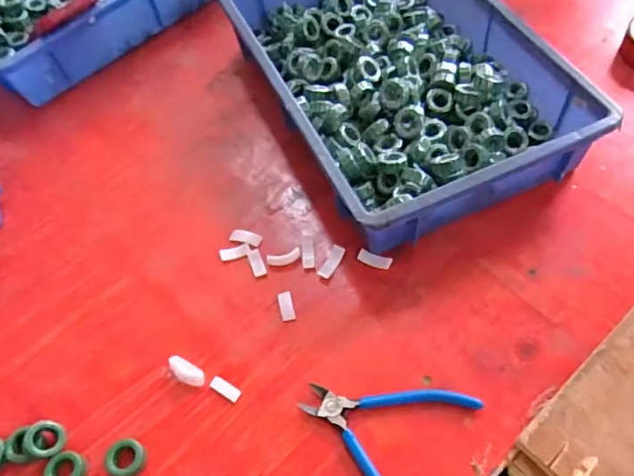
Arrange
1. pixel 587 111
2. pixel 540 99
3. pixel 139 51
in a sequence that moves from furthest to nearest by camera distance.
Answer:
pixel 139 51
pixel 540 99
pixel 587 111

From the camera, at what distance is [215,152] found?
0.65m

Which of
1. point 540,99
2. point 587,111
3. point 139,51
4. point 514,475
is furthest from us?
point 139,51

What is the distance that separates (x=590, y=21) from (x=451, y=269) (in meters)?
0.44

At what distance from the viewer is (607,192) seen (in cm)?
54.8

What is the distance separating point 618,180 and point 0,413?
2.142 ft

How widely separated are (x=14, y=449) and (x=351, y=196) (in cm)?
35.7

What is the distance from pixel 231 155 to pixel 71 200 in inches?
7.32

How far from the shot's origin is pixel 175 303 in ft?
1.75

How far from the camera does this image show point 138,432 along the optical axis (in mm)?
456

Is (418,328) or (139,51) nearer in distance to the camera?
(418,328)

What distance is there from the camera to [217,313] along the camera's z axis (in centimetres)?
52.1

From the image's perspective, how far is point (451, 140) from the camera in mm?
568

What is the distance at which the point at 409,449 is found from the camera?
1.373 feet

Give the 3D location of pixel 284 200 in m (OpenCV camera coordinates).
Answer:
(-0.033, -0.039, 0.588)

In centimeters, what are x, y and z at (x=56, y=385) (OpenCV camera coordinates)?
(-23.8, 13.8, 49.8)

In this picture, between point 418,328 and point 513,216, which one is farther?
point 513,216

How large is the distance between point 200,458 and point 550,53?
53.3 centimetres

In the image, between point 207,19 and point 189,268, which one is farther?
point 207,19

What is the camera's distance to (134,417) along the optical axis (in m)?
0.47

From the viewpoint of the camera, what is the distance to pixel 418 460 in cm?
41.3

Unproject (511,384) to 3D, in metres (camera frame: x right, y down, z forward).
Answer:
(0.174, 0.131, 0.447)

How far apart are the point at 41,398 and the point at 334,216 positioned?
1.068 ft
